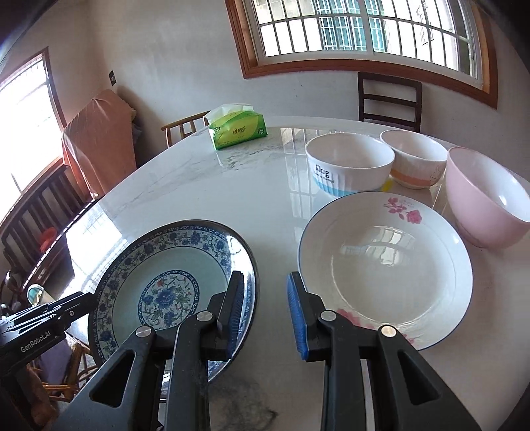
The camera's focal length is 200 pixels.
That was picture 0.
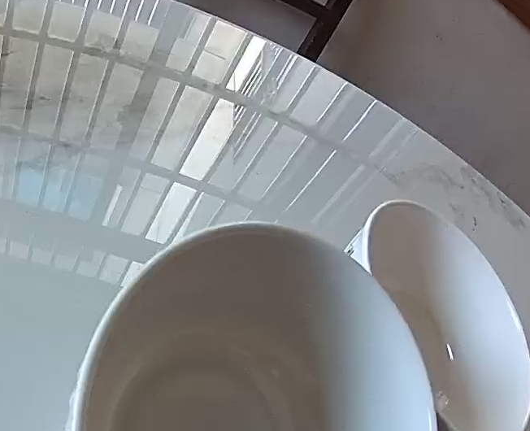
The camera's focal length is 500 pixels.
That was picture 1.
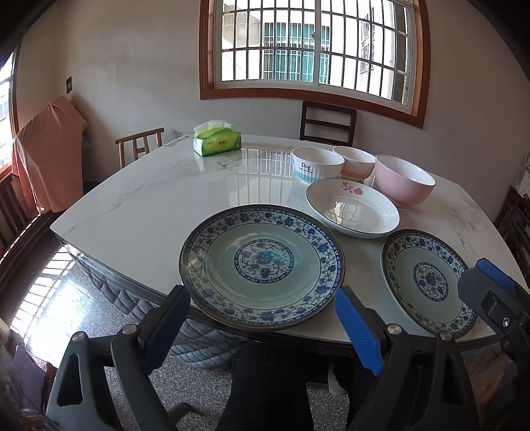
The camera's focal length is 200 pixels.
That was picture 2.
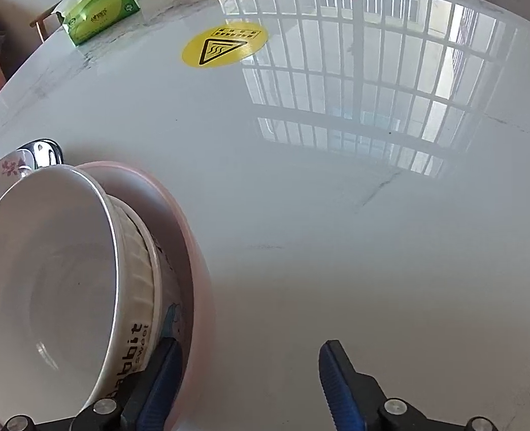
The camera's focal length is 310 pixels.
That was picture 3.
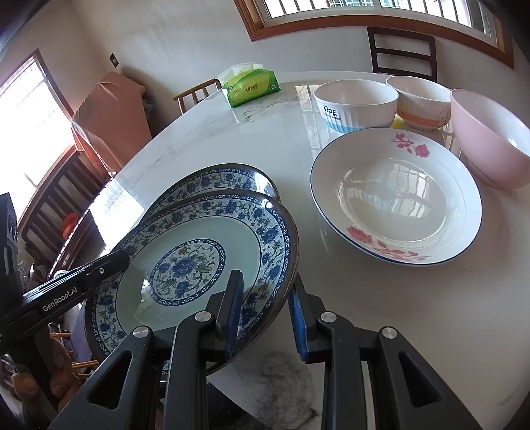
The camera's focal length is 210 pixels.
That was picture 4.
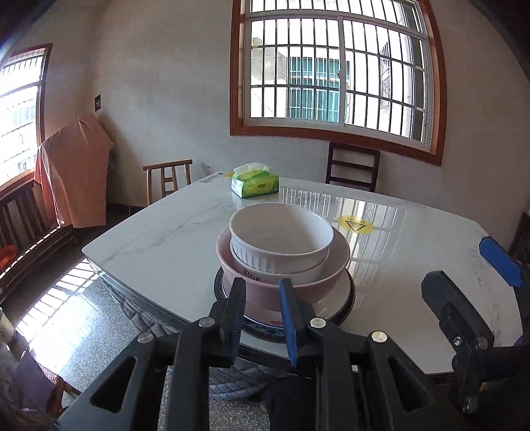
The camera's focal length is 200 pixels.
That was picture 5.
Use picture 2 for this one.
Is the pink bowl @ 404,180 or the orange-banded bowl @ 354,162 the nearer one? The pink bowl.
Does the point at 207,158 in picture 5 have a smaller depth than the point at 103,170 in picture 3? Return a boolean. False
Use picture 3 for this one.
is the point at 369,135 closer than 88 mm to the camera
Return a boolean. False
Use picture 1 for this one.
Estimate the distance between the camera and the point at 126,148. Around 248 mm.
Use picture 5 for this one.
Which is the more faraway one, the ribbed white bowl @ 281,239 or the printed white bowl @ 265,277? The ribbed white bowl.
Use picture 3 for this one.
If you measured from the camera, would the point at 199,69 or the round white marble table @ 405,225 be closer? The round white marble table @ 405,225.
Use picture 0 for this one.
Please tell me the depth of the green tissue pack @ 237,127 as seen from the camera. Around 439 mm.
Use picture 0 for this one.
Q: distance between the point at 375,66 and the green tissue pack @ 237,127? Around 848 mm.
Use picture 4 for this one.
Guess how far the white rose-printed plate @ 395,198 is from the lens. Around 172 mm.
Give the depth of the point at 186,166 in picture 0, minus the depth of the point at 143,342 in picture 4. 376 mm.
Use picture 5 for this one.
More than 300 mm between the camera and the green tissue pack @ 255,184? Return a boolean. True
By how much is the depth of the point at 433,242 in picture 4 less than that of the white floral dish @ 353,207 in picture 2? 219 mm.
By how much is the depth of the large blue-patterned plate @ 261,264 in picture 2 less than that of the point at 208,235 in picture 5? 185 mm.
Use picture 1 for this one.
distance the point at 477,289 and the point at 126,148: Around 189 mm.
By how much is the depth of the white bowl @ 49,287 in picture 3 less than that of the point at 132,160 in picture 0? 1616 mm.
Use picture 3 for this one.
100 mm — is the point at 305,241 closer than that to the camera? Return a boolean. False
